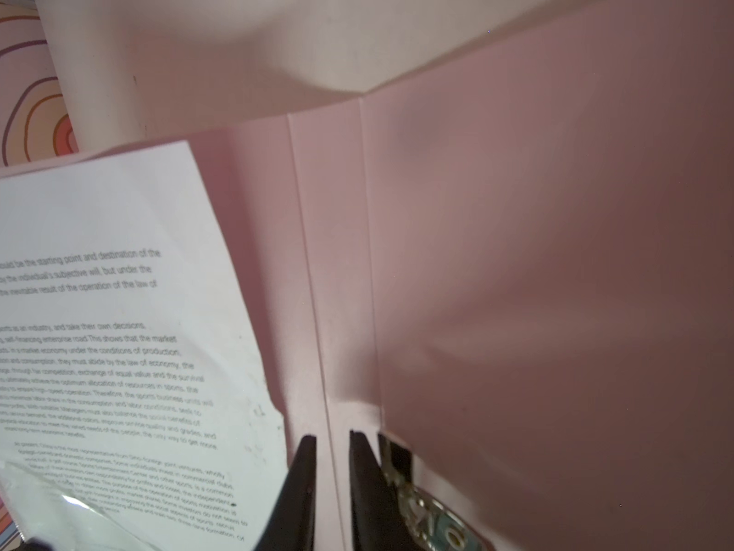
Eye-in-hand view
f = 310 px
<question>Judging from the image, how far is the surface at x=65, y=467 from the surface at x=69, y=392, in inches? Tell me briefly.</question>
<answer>Looks like 2.5 inches.</answer>
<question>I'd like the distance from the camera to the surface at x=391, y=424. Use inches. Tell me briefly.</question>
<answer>Close to 4.0 inches.</answer>
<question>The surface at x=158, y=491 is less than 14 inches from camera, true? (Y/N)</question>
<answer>Y</answer>
